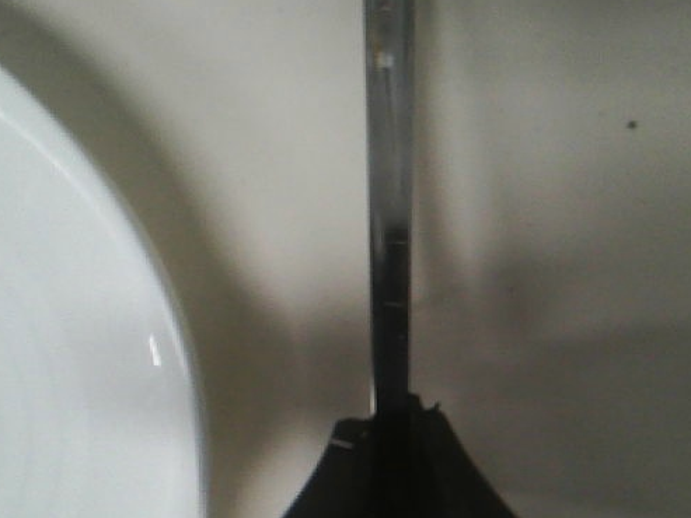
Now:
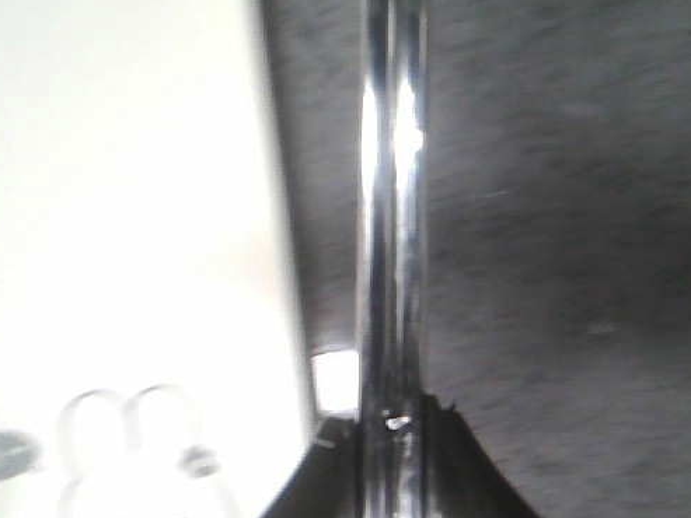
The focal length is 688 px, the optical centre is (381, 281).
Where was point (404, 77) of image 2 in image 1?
moved
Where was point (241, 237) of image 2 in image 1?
out of view
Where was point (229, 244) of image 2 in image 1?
out of view
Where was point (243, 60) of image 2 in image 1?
out of view
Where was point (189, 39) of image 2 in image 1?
out of view
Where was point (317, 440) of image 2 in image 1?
on the gripper
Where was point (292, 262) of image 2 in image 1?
out of view
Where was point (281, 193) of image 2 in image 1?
out of view
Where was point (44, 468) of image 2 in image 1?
out of view
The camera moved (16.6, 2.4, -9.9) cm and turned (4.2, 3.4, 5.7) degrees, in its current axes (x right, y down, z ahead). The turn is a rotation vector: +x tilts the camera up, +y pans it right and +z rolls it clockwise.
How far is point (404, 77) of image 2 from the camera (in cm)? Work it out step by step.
Match in image 1: it moved, so can't triangulate
Estimated depth ≈ 11.5 cm
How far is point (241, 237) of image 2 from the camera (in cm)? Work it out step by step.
Match in image 1: out of view, so can't triangulate
Estimated depth ≈ 22.4 cm
